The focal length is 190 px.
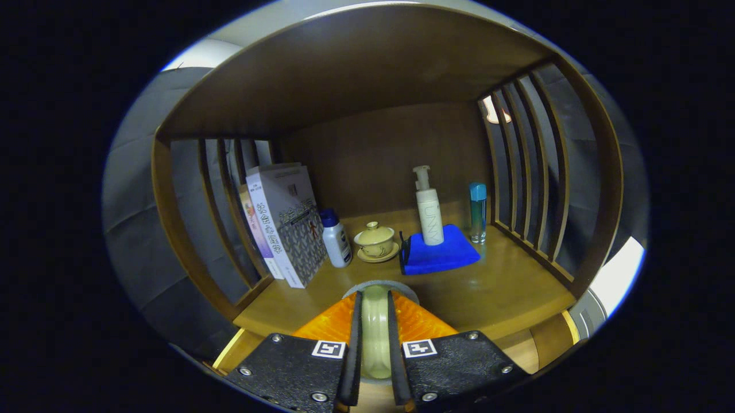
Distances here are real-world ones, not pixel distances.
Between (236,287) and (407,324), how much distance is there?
333 millimetres

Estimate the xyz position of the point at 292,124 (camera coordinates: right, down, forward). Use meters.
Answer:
(-0.178, -0.231, 0.349)

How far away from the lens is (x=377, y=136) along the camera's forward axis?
39.8cm

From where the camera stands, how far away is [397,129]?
38.7 centimetres

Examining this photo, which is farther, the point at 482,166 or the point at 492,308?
the point at 482,166

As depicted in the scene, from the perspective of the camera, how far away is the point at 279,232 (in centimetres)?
28.0

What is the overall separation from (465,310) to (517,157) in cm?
30.9

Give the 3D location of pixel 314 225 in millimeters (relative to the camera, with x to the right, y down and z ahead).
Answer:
(-125, 30, 397)

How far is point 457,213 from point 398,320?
1.319 feet

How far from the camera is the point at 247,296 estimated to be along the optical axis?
0.866 ft

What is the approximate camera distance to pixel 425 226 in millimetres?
369

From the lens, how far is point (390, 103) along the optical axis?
34.0cm

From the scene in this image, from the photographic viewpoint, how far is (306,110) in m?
0.296

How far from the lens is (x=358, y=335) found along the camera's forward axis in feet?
0.242

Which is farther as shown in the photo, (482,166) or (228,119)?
(482,166)

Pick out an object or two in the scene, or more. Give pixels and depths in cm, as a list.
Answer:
- wooden countertop (505,287): 20.6 cm
- pale green round dish (376,336): 8.1 cm
- blue cap (328,217): 34.7 cm
- saucer (378,260): 35.7 cm
- wooden back panel (391,155): 40.9 cm
- white pump bottle (429,209): 35.3 cm

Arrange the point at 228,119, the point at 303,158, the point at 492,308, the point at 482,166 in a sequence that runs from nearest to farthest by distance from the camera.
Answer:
the point at 492,308, the point at 228,119, the point at 482,166, the point at 303,158

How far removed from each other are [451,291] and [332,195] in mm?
357
